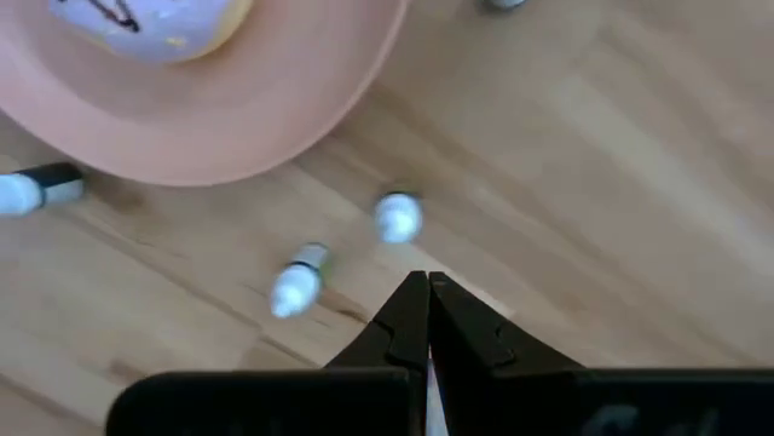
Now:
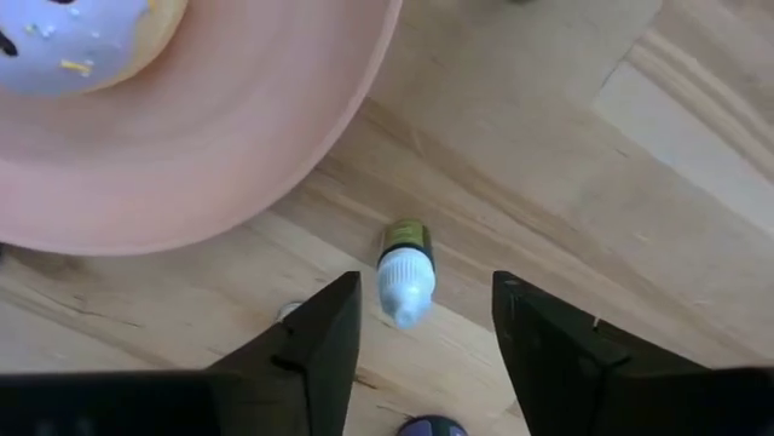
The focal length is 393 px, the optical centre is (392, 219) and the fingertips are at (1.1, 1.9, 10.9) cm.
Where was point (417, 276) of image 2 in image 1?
[406, 213]
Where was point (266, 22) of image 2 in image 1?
[307, 20]
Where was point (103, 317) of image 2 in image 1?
[154, 248]
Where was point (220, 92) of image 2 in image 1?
[269, 71]
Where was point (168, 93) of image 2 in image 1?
[230, 70]
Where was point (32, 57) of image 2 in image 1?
[148, 34]
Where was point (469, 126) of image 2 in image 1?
[457, 110]
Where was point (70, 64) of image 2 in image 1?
[172, 41]
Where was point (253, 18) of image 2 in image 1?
[298, 17]
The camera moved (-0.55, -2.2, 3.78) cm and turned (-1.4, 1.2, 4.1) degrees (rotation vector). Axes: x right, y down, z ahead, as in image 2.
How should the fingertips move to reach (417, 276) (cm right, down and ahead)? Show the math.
Same point in image 1: (406, 213)
Lens distortion: small
With the camera's turn undone = (406, 213) rotated by (1.4, -1.2, -4.1) degrees = (397, 203)
Shift in y = 203 - 276 = -73 px
Pixels from centre = 203 - 219 = -16 px
Depth = (focal length * move down - pixels from centre * move ahead) / shift = (393 * (-2.2) - (-16) * 3.78) / (-73) = (-864.6 - (-60.48)) / (-73) = -804.12 / (-73) = 11.0 cm
Right of the camera = (x - centre x) * depth / focal length = (417 - 392) * 11.0 / 393 = 0.7 cm
Down from the camera = (y - centre y) * depth / focal length = (276 - 219) * 11.0 / 393 = 1.6 cm
From the fingertips = (right, down, depth) - fingertips = (0.7, 1.6, 11.0) - (1.1, 1.9, 10.9) = (-0.4, -0.3, 0.1) cm
Would the fingertips close on that exact spot? yes
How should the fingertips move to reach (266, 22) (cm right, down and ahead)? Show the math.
Same point in image 1: (307, 20)
Lens distortion: small
With the camera's turn undone = (307, 20) rotated by (1.4, -1.2, -4.1) degrees = (283, 14)
Shift in x = 283 - 266 = 17 px
Pixels from centre = 283 - 392 = -109 px
Depth = (focal length * move right - pixels from centre * move ahead) / shift = (393 * (-0.55) - (-109) * 3.78) / 17 = (-216.15 - (-412.02)) / 17 = 195.87 / 17 = 11.5 cm
Right of the camera = (x - centre x) * depth / focal length = (266 - 392) * 11.5 / 393 = -3.7 cm
Down from the camera = (y - centre y) * depth / focal length = (22 - 219) * 11.5 / 393 = -5.8 cm
From the fingertips = (right, down, depth) - fingertips = (-3.7, -5.8, 11.5) - (1.1, 1.9, 10.9) = (-4.8, -7.7, 0.6) cm
Would the fingertips close on that exact spot? no
